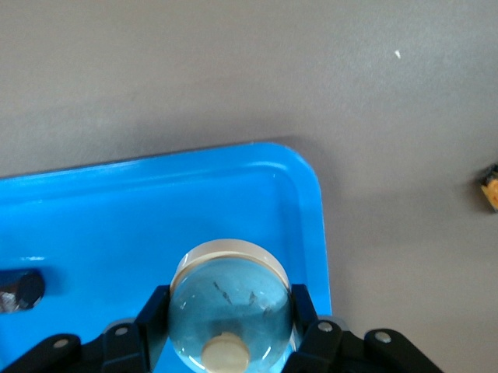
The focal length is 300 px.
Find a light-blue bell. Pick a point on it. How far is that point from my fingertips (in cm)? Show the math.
Where the fingertips would meet: at (230, 297), depth ~ 16.4 cm
Light-blue bell: at (229, 291), depth ~ 11.9 cm
Forward = object depth - fingertip depth = 11.9 - 16.4 = -4.5 cm
Right of the fingertips ~ 0.3 cm
Down from the fingertips ~ -1.9 cm
Total distance = sqrt(forward**2 + right**2 + down**2) = sqrt((-4.5)**2 + 0.3**2 + (-1.9)**2) = 4.9 cm
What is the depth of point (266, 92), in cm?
20.5
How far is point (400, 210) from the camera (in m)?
0.22
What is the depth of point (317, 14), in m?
0.19
